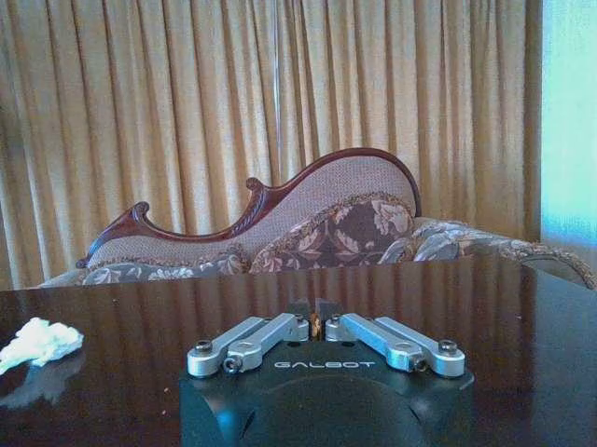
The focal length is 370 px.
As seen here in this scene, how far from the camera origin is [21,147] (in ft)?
7.288

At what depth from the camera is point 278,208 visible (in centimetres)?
178.2

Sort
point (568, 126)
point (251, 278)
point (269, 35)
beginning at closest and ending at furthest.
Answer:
point (251, 278)
point (568, 126)
point (269, 35)

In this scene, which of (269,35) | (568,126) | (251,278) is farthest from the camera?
(269,35)

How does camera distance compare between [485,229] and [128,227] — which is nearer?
[128,227]

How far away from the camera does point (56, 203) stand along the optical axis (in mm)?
2274

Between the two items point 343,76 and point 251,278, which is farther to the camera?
point 343,76

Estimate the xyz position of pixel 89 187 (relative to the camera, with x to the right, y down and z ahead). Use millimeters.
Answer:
(-1288, -237, 2271)

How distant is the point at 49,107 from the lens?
2199 mm

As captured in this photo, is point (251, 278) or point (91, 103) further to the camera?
point (91, 103)

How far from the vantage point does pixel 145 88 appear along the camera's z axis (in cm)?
219.9

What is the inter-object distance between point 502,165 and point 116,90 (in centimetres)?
246.5

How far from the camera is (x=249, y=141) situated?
2244mm

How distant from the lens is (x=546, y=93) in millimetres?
1878

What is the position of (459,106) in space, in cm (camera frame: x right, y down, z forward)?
(103.9, -75.2, 229.4)

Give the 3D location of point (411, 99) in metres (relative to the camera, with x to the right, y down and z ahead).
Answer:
(0.726, -0.786, 2.259)

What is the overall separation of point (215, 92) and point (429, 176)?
1446mm

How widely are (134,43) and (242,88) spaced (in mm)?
688

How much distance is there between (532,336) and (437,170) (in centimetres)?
217.8

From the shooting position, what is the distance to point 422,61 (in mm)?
2251

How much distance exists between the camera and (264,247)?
1708 millimetres

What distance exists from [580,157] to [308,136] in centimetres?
139.3

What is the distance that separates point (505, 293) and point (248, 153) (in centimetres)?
196.0
